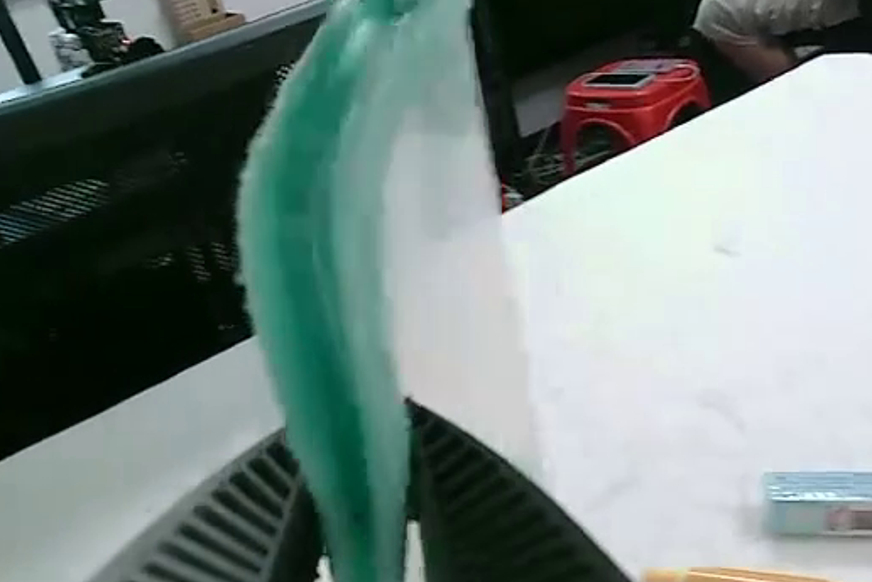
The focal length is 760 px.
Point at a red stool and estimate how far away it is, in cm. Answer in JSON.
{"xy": [624, 104], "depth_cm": 171.7}
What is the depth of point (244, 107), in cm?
47.1
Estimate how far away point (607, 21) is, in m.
2.131
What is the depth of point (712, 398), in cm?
35.1
